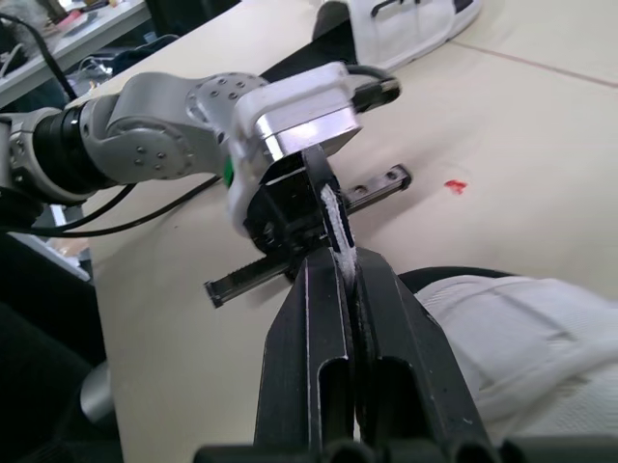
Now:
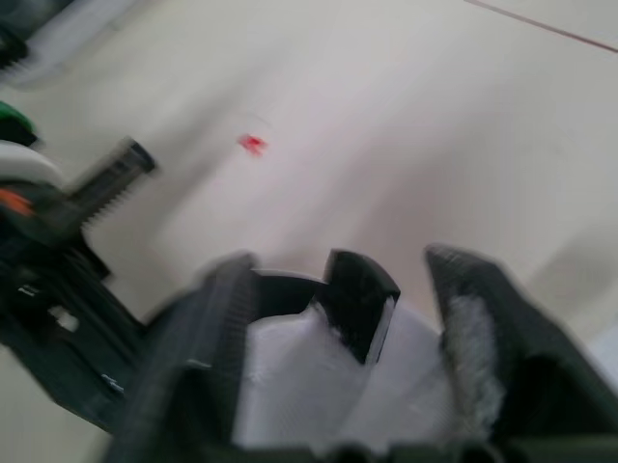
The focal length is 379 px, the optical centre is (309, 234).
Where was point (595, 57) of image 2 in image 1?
out of view
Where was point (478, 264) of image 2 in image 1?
on the gripper
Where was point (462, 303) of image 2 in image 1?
on the gripper
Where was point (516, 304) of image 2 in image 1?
on the gripper
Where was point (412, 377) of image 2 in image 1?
out of view
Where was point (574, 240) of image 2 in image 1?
out of view
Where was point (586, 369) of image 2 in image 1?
on the gripper
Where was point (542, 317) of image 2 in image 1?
on the gripper
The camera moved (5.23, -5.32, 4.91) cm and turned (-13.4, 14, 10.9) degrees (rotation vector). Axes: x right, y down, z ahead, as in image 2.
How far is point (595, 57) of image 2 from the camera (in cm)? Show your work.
In image 1: out of view, so can't triangulate
Depth by eye ≈ 17.4 cm
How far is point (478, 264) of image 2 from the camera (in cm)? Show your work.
In image 1: it moves with the camera, so can't triangulate
Depth by eye ≈ 8.3 cm
